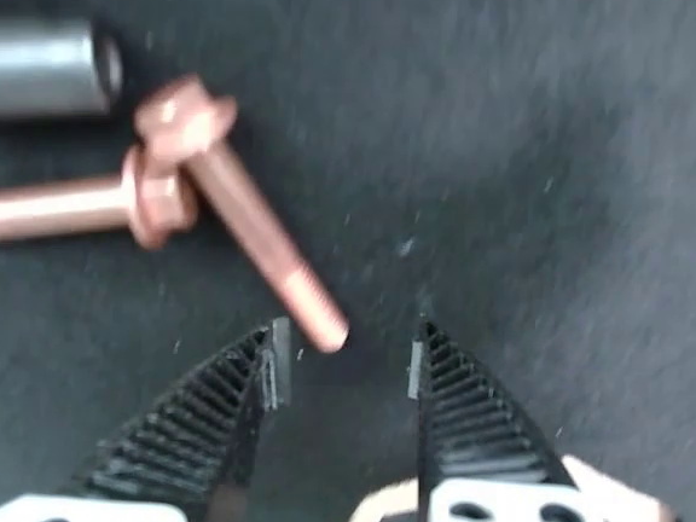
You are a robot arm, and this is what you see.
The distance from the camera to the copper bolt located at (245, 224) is 0.13 m.
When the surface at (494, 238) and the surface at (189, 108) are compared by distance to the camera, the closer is the surface at (189, 108).
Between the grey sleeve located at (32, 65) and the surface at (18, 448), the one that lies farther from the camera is the surface at (18, 448).
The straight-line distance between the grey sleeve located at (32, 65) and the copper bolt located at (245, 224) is 0.05 m.
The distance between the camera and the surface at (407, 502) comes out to 0.18 m.
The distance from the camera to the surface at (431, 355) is 0.11 m.
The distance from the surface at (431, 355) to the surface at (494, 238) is 0.05 m.
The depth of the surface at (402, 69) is 0.13 m.
